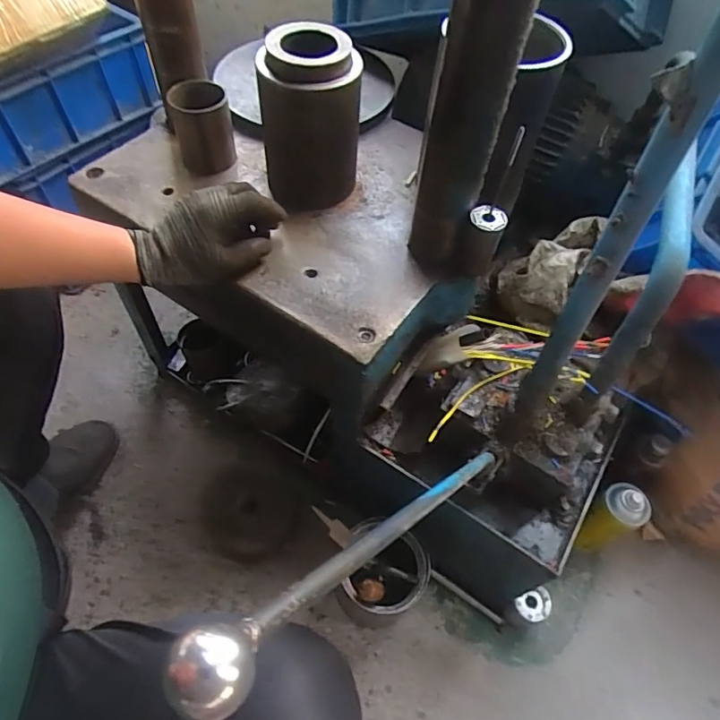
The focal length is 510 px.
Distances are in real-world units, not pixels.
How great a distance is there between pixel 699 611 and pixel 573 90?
82.5 centimetres

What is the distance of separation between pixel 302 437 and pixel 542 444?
17.06 inches

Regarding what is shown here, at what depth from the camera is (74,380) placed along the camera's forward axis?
3.190 feet

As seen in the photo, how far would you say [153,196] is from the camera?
0.632m

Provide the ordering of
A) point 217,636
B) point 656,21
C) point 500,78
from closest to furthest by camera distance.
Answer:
point 217,636
point 500,78
point 656,21

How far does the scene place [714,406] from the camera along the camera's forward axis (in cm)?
79.7

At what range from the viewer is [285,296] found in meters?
0.555

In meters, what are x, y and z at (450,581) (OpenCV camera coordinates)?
(0.140, 0.344, 0.788)

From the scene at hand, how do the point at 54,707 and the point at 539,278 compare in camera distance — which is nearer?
the point at 54,707

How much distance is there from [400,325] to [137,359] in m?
0.667

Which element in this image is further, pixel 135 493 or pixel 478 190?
pixel 135 493

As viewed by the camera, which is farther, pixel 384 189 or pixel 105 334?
pixel 105 334

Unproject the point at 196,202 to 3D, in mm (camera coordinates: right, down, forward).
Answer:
(-171, -164, 531)

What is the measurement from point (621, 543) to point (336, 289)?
26.24 inches

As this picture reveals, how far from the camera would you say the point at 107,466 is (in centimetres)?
87.4

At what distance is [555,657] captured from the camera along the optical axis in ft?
2.484

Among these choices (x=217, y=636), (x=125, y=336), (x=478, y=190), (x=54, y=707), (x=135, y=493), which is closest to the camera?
(x=217, y=636)

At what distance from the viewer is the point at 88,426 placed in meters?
0.885

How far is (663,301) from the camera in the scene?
466 mm

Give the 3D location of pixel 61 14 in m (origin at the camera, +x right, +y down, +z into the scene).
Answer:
(-0.450, -0.520, 0.765)

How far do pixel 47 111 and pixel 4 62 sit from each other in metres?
0.135

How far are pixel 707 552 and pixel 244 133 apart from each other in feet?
3.205

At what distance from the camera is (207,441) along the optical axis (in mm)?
914
